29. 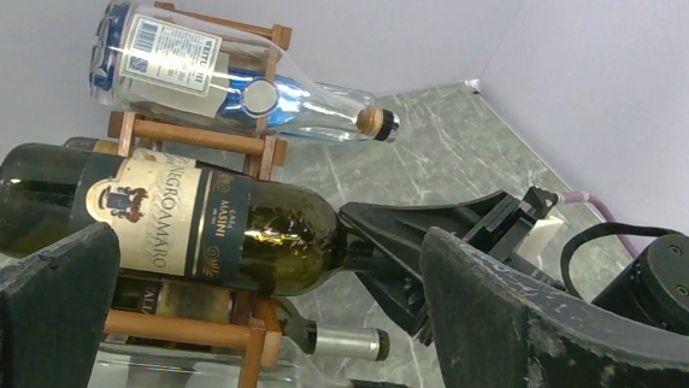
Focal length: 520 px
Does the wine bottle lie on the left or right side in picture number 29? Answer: left
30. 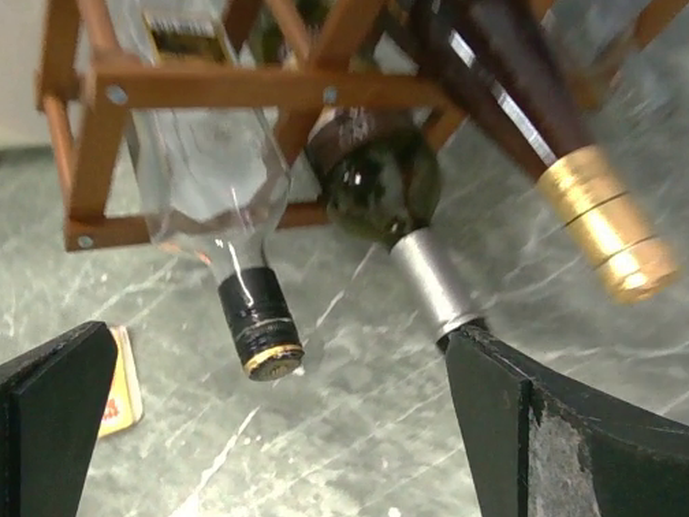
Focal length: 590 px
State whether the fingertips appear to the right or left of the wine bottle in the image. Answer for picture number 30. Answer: left
